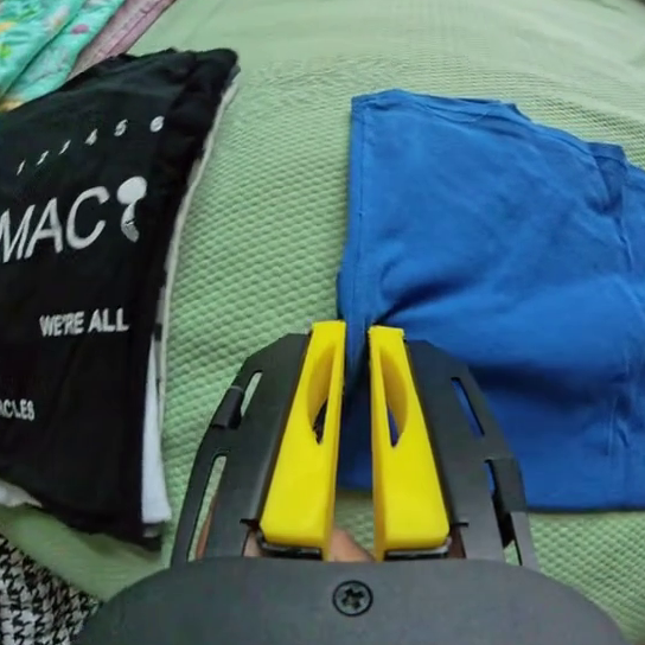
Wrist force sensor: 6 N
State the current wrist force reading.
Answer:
6 N
Give me the range from the camera to the spot at pixel <486, 151>.
Answer:
approximately 9.8 inches
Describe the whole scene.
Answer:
Folded clothes lie on a textured light green cover. A black garment with white printing is on the left, a plain blue one is on the right, and some floral fabric is in the top left corner. A dark gripper with yellow fingers reaches in from the bottom.
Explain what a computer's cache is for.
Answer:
A cache keeps frequently used data close at hand so it can be accessed faster.
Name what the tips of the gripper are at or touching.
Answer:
The left edge of a folded blue cloth
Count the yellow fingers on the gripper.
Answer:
Two
